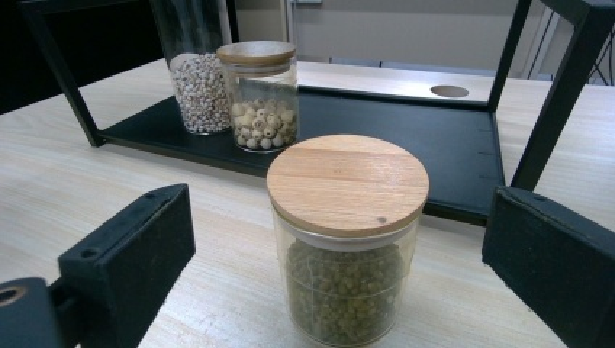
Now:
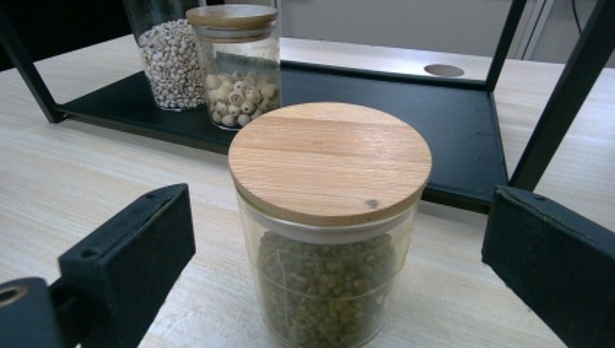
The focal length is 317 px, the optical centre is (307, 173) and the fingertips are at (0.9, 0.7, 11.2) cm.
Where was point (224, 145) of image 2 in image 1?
[249, 166]
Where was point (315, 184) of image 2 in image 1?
[334, 202]
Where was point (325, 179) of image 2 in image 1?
[344, 200]
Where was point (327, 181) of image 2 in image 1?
[345, 202]
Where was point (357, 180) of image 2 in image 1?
[369, 201]
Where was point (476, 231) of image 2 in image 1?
[476, 242]
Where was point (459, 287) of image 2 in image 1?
[460, 292]
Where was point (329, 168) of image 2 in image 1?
[347, 192]
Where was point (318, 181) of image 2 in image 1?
[337, 200]
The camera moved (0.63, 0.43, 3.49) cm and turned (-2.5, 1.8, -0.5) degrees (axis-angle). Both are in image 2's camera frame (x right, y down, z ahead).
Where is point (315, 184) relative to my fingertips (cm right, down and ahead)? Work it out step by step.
Same point in image 1: (334, 202)
Lens distortion: small, but there's too little parallax to triangulate reliably
Depth by eye ≈ 11.8 cm
Right of the camera = (x - centre x) × depth / focal length = (315 - 307) × 11.8 / 317 = 0.3 cm
Down from the camera = (y - centre y) × depth / focal length = (184 - 173) × 11.8 / 317 = 0.4 cm
From the fingertips = (right, down, depth) - fingertips = (0.3, 0.4, 11.8) - (0.9, 0.7, 11.2) = (-0.6, -0.3, 0.6) cm
Between the fingers? maybe
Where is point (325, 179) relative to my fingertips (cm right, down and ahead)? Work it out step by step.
Same point in image 1: (344, 200)
Lens distortion: small
Corrected for the turn = (344, 200) rotated by (2.5, -1.8, 0.5) degrees = (334, 186)
Parallax in x = 334 - 325 = 9 px, too small to triangulate
Depth by eye ≈ 12.0 cm
Right of the camera = (x - centre x) × depth / focal length = (325 - 307) × 12.0 / 317 = 0.7 cm
Down from the camera = (y - centre y) × depth / focal length = (179 - 173) × 12.0 / 317 = 0.2 cm
From the fingertips = (right, down, depth) - fingertips = (0.7, 0.2, 12.0) - (0.9, 0.7, 11.2) = (-0.2, -0.5, 0.8) cm
Between the fingers? maybe
